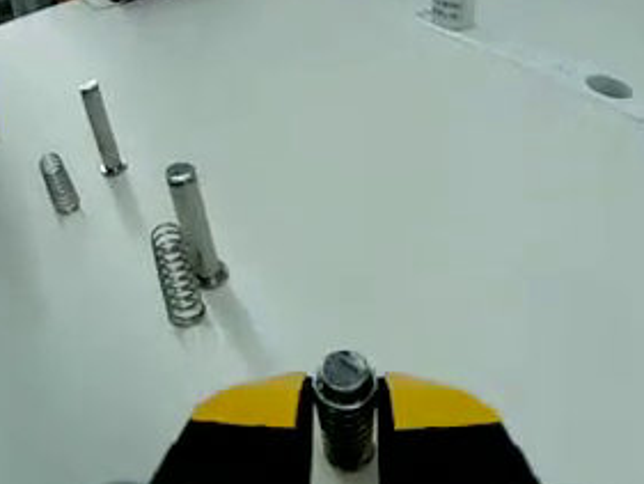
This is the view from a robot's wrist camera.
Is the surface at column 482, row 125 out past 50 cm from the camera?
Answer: No
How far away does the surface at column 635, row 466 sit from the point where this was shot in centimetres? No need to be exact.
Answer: 13 cm
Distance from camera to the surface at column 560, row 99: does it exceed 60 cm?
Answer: No
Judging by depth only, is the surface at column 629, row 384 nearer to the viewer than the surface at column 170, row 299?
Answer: Yes
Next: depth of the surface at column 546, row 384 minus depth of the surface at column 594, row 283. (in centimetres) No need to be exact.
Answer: -3 cm
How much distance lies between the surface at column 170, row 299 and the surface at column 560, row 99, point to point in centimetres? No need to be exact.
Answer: 29 cm
